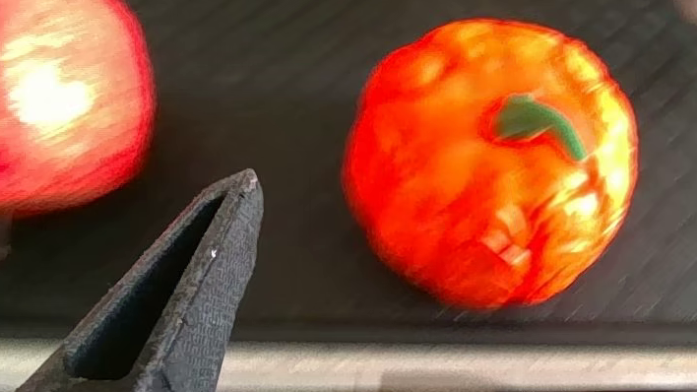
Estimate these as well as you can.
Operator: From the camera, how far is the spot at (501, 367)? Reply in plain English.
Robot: Seen from the camera, the spot at (501, 367) lies at a depth of 18.1 cm.
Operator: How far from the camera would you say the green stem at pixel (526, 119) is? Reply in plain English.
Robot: The distance between the lens and the green stem at pixel (526, 119) is 14.9 cm.
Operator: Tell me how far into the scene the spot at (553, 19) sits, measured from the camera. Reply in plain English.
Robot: From where the picture was taken, the spot at (553, 19) is about 23.2 cm away.
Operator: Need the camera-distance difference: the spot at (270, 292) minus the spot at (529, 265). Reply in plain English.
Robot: Seen from the camera, the spot at (270, 292) lies further off than the spot at (529, 265) by about 4.6 cm.
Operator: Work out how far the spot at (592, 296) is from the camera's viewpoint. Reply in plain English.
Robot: The spot at (592, 296) is at a depth of 18.6 cm.
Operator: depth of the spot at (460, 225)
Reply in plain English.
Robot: The distance from the camera to the spot at (460, 225) is 15.2 cm.
